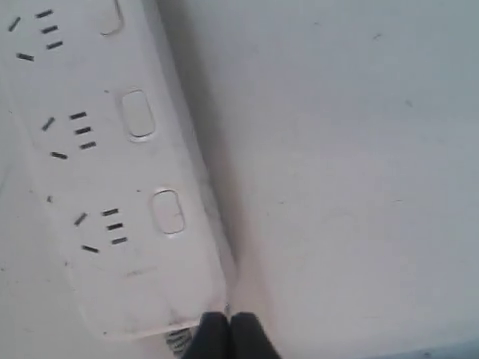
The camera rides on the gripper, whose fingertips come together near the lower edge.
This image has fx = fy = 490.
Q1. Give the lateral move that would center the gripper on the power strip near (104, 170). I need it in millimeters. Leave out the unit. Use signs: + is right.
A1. -52

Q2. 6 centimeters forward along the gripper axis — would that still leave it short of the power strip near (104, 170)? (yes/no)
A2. Yes

